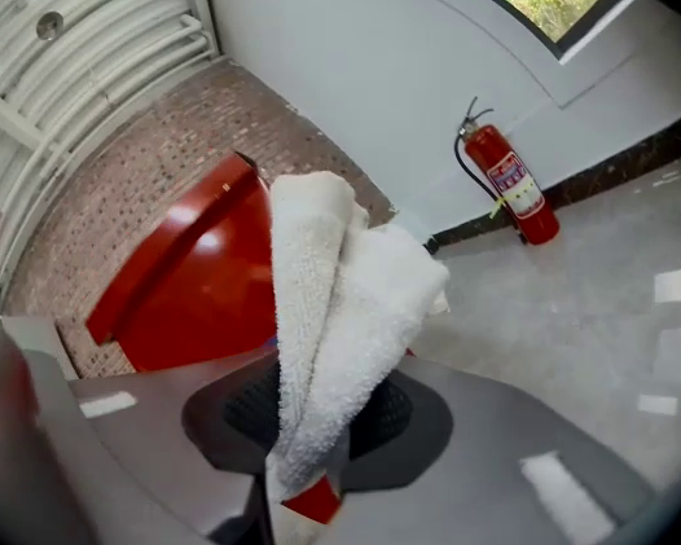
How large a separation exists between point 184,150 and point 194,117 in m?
0.338

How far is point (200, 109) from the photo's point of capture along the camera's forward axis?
985 mm

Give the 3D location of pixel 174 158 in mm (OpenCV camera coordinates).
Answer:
(-1161, -774, 944)

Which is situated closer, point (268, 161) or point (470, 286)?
point (470, 286)

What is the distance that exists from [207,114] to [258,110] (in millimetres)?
409

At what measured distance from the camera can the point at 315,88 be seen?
0.913 meters

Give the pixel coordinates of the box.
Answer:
(192, 280)

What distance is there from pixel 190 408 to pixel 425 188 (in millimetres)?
1164

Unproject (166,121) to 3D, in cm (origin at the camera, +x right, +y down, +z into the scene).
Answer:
(-137.3, -117.2, 91.5)

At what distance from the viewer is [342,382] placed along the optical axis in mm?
66

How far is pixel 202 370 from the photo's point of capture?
6.3 centimetres

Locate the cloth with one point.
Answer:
[333,299]

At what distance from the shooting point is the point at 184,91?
3.101 feet

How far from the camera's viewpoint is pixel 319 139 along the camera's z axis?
1196mm

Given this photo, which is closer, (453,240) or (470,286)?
(470,286)

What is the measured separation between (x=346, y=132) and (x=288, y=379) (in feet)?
4.481

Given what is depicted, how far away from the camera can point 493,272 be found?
0.623m

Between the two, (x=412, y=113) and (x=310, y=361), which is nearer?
(x=310, y=361)

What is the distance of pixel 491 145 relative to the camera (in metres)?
0.434
